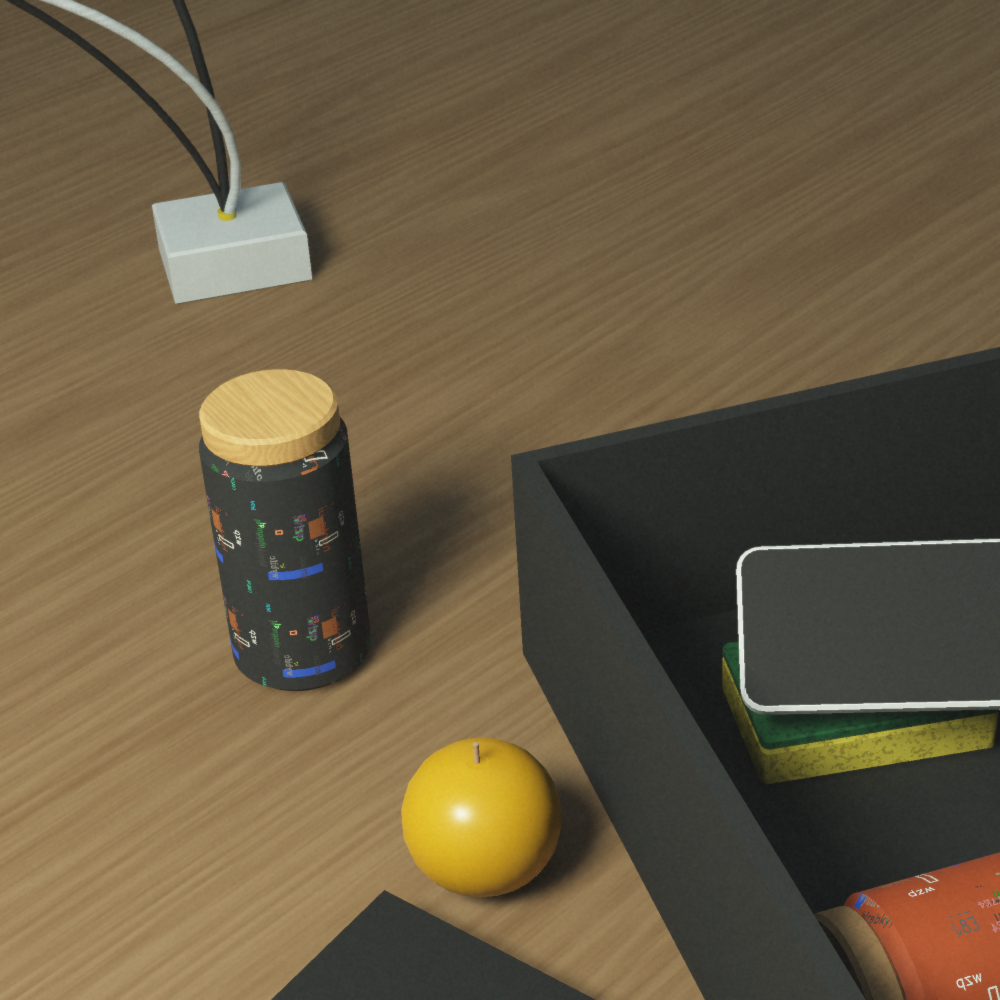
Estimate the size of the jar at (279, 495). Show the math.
Physical size ≈ 15.9 cm
Endpoints: (265, 370), (302, 690)
Apparent size = √((302 - 265)² + (690 - 370)²) = 322 px
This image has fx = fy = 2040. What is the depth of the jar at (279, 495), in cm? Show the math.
Distance = focal length × physical size / apparent size = 2040 × 15.9 / 322 = 100.7 cm
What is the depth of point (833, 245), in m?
1.358
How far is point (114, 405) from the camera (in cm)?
124.1
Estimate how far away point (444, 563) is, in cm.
109.1
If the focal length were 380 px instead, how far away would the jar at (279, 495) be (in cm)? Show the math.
Distance = focal length × physical size / apparent size = 380 × 15.9 / 322 = 18.8 cm
